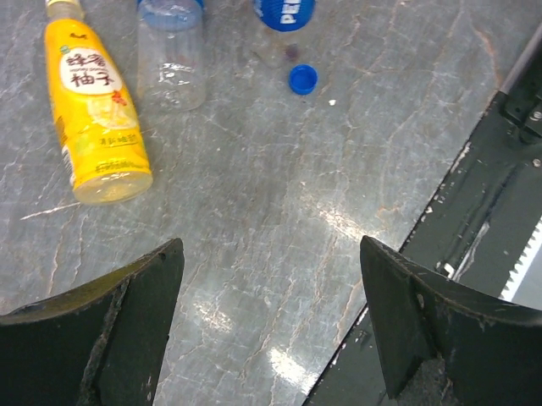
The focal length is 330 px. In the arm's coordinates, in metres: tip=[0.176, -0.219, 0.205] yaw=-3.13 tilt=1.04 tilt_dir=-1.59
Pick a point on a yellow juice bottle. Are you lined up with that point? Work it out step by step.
Yellow juice bottle: pixel (104, 156)
Where the gripper would land if lowered vertically: (263, 255)
Gap right in the picture ≈ -0.135 m
Gap up in the picture ≈ 0.082 m
Picture right, in the arm's axes = (cos(yaw), sin(yaw)) = (cos(-3.13), sin(-3.13)) = (-1.000, -0.012)
Picture up, in the arm's axes = (-sin(yaw), cos(yaw)) = (0.012, -1.000)
Move = gap right * picture right + gap up * picture up = -0.135 * (-1.000, -0.012) + 0.082 * (0.012, -1.000) = (0.136, -0.080) m
Target = tip + move = (0.176, -0.219) + (0.136, -0.080) = (0.312, -0.299) m
Distance to move = sqrt(0.136^2 + (-0.080)^2) = 0.158 m
Lined up (within 0.02 m)? 0.158 >= 0.02, so no
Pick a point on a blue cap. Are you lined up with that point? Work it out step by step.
Blue cap: pixel (283, 16)
Where the gripper would land if lowered vertically: (263, 255)
Gap right in the picture ≈ 0.014 m
Gap up in the picture ≈ 0.201 m
Picture right, in the arm's axes = (cos(yaw), sin(yaw)) = (cos(-3.13), sin(-3.13)) = (-1.000, -0.012)
Picture up, in the arm's axes = (-sin(yaw), cos(yaw)) = (0.012, -1.000)
Move = gap right * picture right + gap up * picture up = 0.014 * (-1.000, -0.012) + 0.201 * (0.012, -1.000) = (-0.012, -0.201) m
Target = tip + move = (0.176, -0.219) + (-0.012, -0.201) = (0.164, -0.420) m
Distance to move = sqrt((-0.012)^2 + (-0.201)^2) = 0.201 m
Lined up (within 0.02 m)? 0.201 >= 0.02, so no
